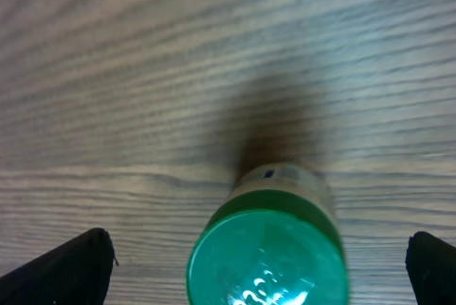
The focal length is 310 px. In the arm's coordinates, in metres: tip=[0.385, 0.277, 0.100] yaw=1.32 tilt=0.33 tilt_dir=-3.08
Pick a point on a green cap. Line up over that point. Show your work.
Green cap: pixel (265, 261)
Where the gripper would land: (266, 223)
Offset right in the picture: about 0.000 m
Offset up in the picture: about -0.013 m
Picture right, in the arm's axes = (cos(yaw), sin(yaw)) = (cos(1.32), sin(1.32)) = (0.248, 0.969)
Picture up, in the arm's axes = (-sin(yaw), cos(yaw)) = (-0.969, 0.248)
Move = offset right * picture right + offset up * picture up = 0.000 * (0.248, 0.969) + (-0.013) * (-0.969, 0.248) = (0.013, -0.003) m
New position = tip + move = (0.385, 0.277) + (0.013, -0.003) = (0.398, 0.274) m
Distance to move = sqrt(0.013^2 + (-0.003)^2) = 0.013 m
Already lined up (within 0.02 m)? 0.013 < 0.02, so yes
